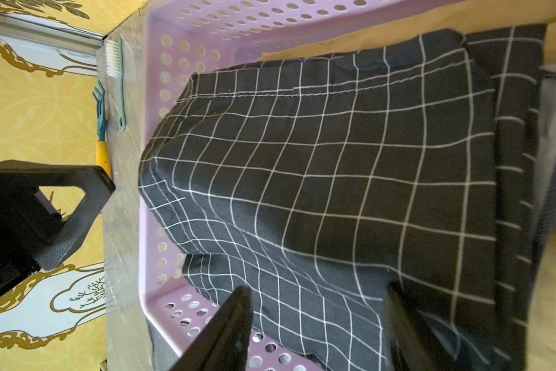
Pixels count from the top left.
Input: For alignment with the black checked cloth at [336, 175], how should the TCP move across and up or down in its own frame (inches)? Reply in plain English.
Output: The gripper should go 0.4 inches right and 1.1 inches up.
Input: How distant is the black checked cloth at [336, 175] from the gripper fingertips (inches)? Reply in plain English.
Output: The gap is 2.0 inches.
